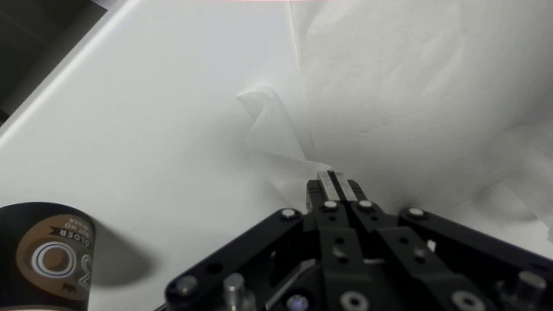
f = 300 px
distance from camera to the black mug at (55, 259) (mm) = 222
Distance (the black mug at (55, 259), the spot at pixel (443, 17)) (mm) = 357
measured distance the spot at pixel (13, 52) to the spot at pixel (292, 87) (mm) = 330
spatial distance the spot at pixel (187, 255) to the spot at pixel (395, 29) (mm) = 330
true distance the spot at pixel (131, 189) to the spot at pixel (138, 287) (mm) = 190
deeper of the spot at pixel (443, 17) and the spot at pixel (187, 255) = spot at pixel (187, 255)
